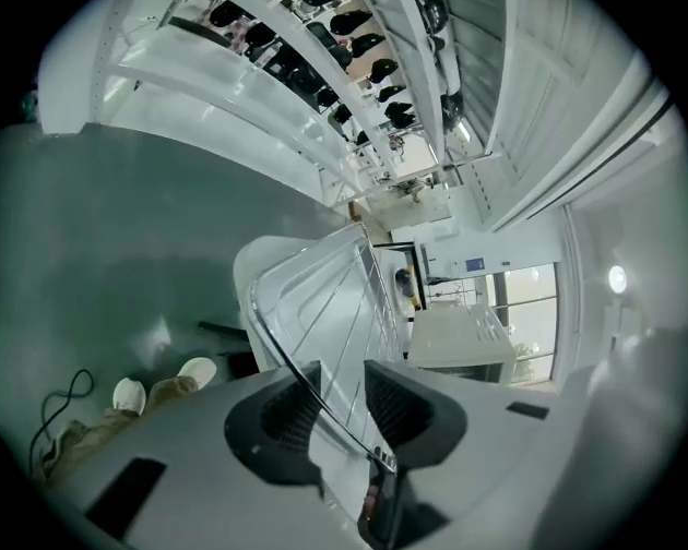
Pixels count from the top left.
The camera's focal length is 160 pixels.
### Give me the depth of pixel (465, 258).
Around 3.50 m.

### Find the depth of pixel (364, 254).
Around 0.25 m.

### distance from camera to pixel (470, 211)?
Around 3.37 m.

